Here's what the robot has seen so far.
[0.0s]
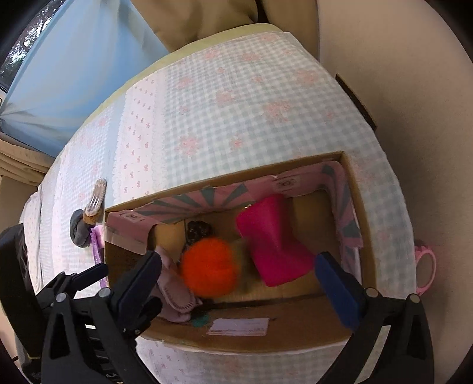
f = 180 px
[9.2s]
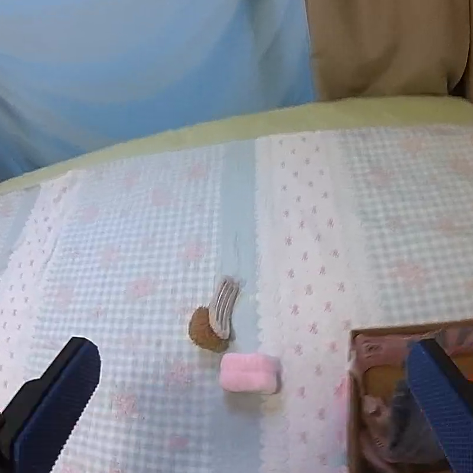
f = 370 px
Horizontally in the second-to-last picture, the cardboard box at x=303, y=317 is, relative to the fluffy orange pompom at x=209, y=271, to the right.
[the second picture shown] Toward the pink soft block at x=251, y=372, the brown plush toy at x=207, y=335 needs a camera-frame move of 59 mm right, 36 mm down and 46 mm back.
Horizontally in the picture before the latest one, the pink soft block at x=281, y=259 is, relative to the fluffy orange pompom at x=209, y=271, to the right.
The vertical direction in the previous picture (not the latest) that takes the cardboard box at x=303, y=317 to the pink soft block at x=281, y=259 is up.
